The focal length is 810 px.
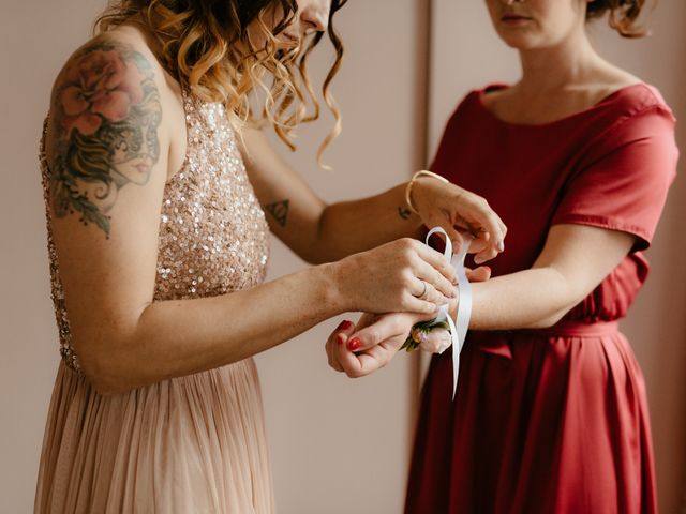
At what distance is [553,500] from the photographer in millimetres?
1379

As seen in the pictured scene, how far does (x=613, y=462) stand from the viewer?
1425 millimetres

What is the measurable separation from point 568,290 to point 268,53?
23.2 inches

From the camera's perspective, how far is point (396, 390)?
7.61ft

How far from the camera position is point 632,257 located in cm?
143

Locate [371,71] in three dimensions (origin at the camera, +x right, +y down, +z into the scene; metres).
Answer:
(0.07, -0.49, 2.14)

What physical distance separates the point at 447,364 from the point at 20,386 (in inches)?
45.0

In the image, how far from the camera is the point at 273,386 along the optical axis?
2.25m

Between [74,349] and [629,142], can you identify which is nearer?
[74,349]

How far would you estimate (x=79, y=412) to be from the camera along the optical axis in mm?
1113

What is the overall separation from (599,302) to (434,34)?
3.20 ft

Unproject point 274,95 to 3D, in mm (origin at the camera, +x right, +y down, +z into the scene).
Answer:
(-108, -256, 1291)

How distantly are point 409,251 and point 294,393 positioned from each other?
1.30 meters

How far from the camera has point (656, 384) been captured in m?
2.28

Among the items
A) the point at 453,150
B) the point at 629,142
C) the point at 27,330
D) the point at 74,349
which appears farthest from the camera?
the point at 27,330

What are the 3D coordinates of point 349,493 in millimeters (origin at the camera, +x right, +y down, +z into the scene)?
(20, 688, 2365)

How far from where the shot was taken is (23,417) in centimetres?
207

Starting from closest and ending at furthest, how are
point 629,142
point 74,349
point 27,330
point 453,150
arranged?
1. point 74,349
2. point 629,142
3. point 453,150
4. point 27,330

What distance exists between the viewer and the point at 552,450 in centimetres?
141

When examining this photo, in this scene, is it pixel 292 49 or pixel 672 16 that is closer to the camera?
pixel 292 49

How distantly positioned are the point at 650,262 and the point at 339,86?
0.97 m

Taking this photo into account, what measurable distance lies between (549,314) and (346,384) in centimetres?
107

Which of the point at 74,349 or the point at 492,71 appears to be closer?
the point at 74,349
